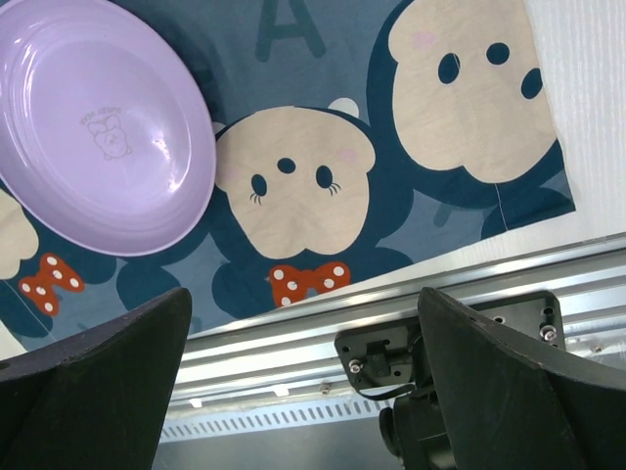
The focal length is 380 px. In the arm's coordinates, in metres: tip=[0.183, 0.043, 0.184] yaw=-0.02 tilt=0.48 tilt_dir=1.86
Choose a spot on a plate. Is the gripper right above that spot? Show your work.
Plate: at (108, 139)
Spot straight below the gripper: (339, 177)
Offset right in the picture ~ -0.193 m
Offset up in the picture ~ 0.023 m
Picture right, in the arm's axes = (cos(yaw), sin(yaw)) = (cos(-0.02), sin(-0.02)) = (1.000, -0.020)
Picture up, in the arm's axes = (-sin(yaw), cos(yaw)) = (0.020, 1.000)
Move = offset right * picture right + offset up * picture up = -0.193 * (1.000, -0.020) + 0.023 * (0.020, 1.000) = (-0.193, 0.027) m
Goal = tip + move = (0.183, 0.043) + (-0.193, 0.027) = (-0.010, 0.070) m
Length of the move = sqrt((-0.193)**2 + 0.027**2) = 0.195 m
Lined up (within 0.02 m)? 0.195 >= 0.02, so no
